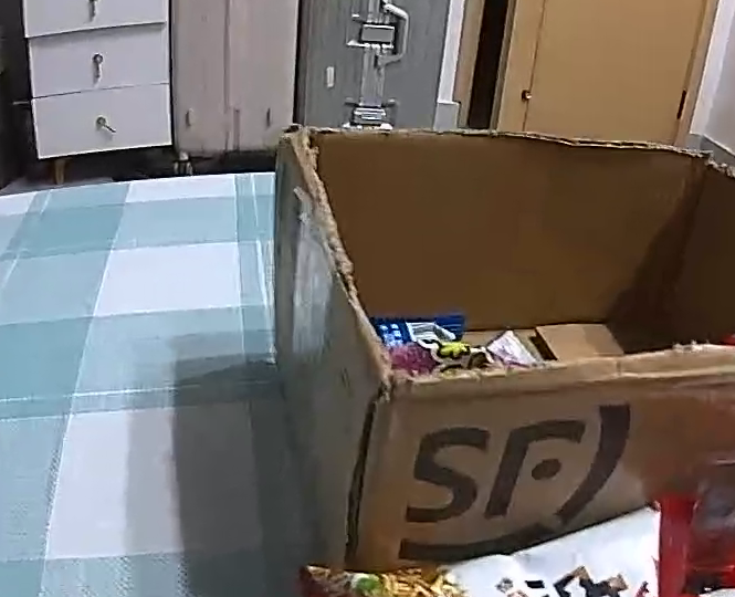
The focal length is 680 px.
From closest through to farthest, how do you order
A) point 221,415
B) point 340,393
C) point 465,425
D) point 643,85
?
1. point 465,425
2. point 340,393
3. point 221,415
4. point 643,85

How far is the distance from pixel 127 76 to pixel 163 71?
96 millimetres

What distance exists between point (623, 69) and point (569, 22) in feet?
0.99

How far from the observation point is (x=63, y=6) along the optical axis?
1527mm

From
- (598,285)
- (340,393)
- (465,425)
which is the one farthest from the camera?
(598,285)

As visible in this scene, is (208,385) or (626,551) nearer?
(626,551)

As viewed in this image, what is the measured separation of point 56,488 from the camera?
10.22 inches

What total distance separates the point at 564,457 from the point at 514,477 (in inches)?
0.55

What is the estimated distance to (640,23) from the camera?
7.250 ft

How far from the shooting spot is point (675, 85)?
239.2cm

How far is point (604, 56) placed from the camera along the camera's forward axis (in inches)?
88.03

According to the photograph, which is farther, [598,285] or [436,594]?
[598,285]

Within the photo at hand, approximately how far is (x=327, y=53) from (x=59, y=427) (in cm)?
161.4

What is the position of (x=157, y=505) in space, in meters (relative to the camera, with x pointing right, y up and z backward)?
(-0.086, -0.081, -0.257)

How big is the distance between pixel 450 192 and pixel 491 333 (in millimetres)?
86

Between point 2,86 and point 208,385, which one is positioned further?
point 2,86

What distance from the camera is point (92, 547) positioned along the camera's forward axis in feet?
0.77

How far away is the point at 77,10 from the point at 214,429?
5.384 feet

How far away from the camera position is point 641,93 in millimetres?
2366

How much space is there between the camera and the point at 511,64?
7.091ft

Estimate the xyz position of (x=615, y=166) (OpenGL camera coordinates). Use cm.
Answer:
(12.2, 7.0, -32.3)

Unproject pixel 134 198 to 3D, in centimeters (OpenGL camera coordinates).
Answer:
(-18.1, 8.3, -51.0)

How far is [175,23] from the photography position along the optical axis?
1.63 m
